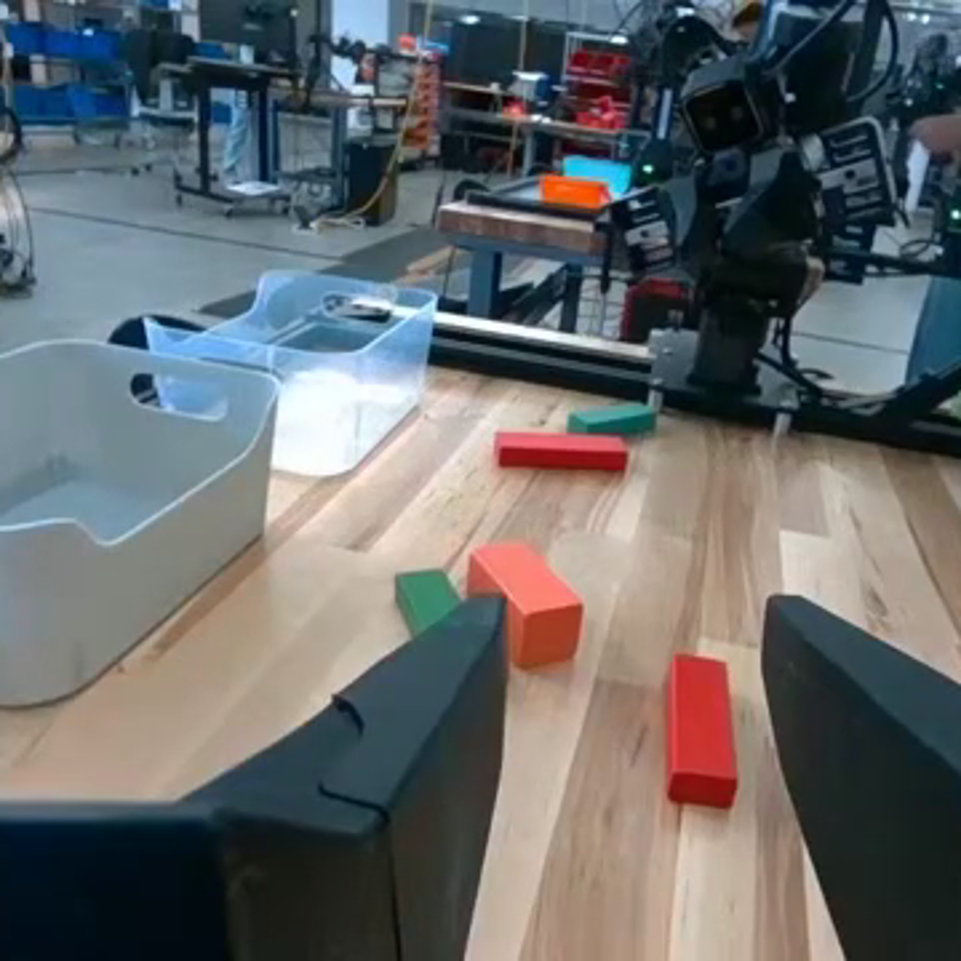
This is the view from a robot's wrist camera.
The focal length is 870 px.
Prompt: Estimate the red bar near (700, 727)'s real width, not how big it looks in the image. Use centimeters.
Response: 2.8 centimeters

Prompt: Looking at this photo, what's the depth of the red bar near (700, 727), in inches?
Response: 13.3 inches

